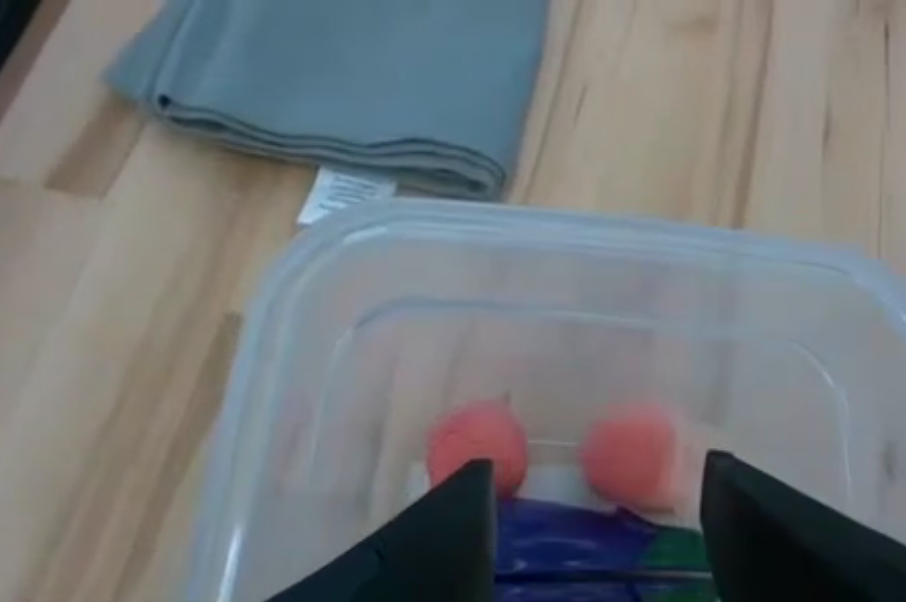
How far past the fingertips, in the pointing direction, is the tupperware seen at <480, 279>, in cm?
2.6

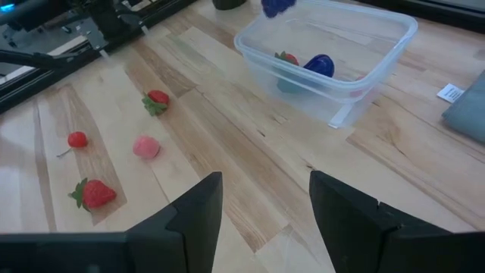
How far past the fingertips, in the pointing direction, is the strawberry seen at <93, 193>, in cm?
15.4

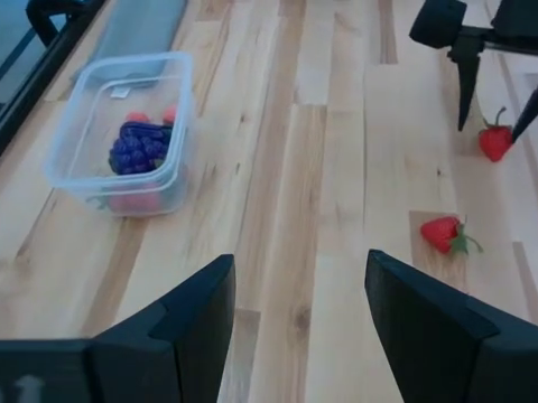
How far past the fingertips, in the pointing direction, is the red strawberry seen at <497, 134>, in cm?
27.4

